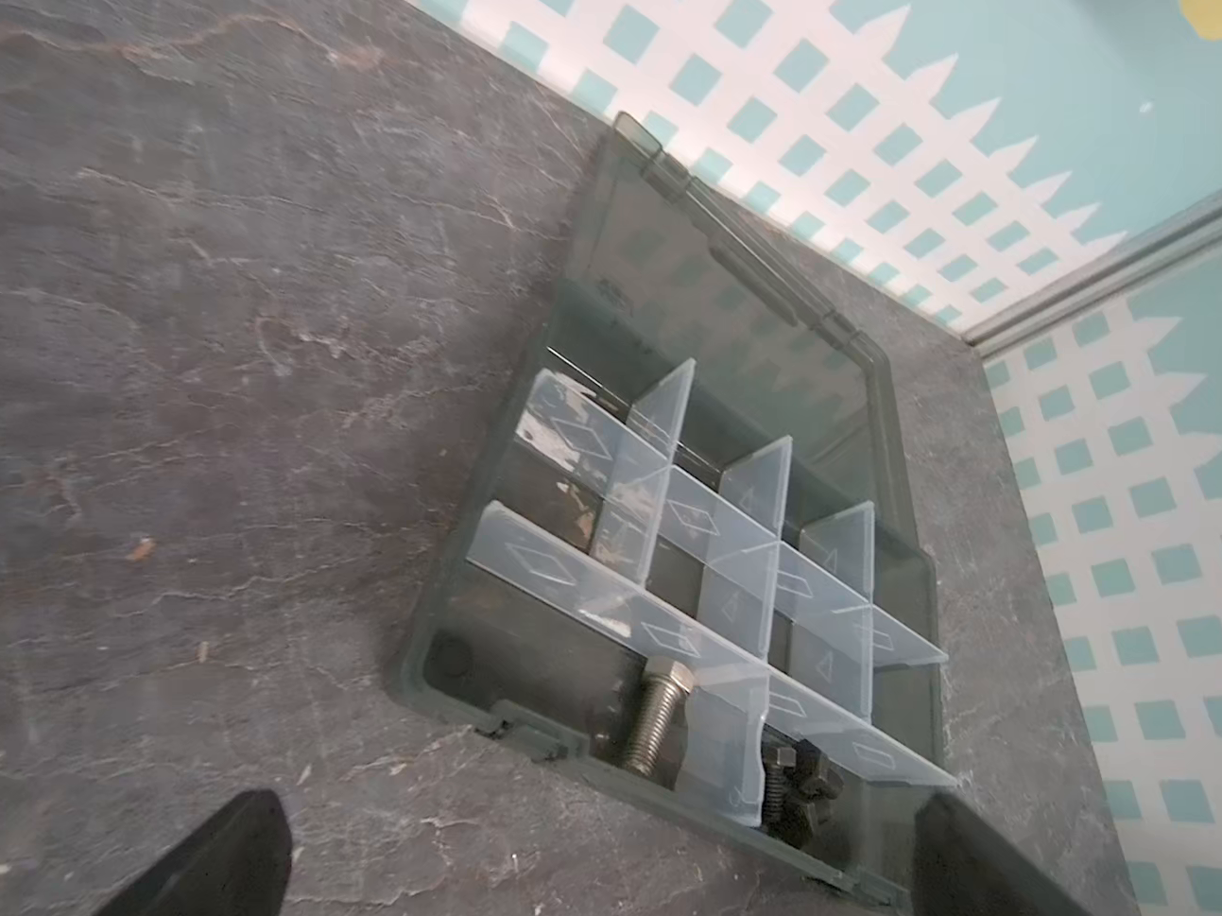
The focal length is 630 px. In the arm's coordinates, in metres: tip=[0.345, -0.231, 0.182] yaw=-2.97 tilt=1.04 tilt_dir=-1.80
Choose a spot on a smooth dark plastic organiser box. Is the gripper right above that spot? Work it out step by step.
Smooth dark plastic organiser box: at (690, 510)
Where the gripper would land: (314, 818)
Error right in the image ≈ 0.147 m
Error up in the image ≈ 0.125 m
Image right, in the arm's axes = (cos(yaw), sin(yaw)) = (cos(-2.97), sin(-2.97)) = (-0.985, -0.171)
Image up, in the arm's axes = (-sin(yaw), cos(yaw)) = (0.171, -0.985)
Move = error right × image right + error up × image up = 0.147 × (-0.985, -0.171) + 0.125 × (0.171, -0.985) = (-0.123, -0.148) m
New position = tip + move = (0.345, -0.231) + (-0.123, -0.148) = (0.222, -0.379) m
Length of the move = √((-0.123)² + (-0.148)²) = 0.192 m
Lined up (within 0.02 m)? 0.192 ≥ 0.02, so no
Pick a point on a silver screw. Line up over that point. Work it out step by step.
Silver screw: at (671, 684)
Where the gripper would land: (314, 818)
Error right in the image ≈ 0.145 m
Error up in the image ≈ 0.049 m
Image right, in the arm's axes = (cos(yaw), sin(yaw)) = (cos(-2.97), sin(-2.97)) = (-0.985, -0.171)
Image up, in the arm's axes = (-sin(yaw), cos(yaw)) = (0.171, -0.985)
Move = error right × image right + error up × image up = 0.145 × (-0.985, -0.171) + 0.049 × (0.171, -0.985) = (-0.134, -0.073) m
New position = tip + move = (0.345, -0.231) + (-0.134, -0.073) = (0.211, -0.304) m
Length of the move = √((-0.134)² + (-0.073)²) = 0.153 m
Lined up before the move (within 0.02 m)? 0.153 ≥ 0.02, so no
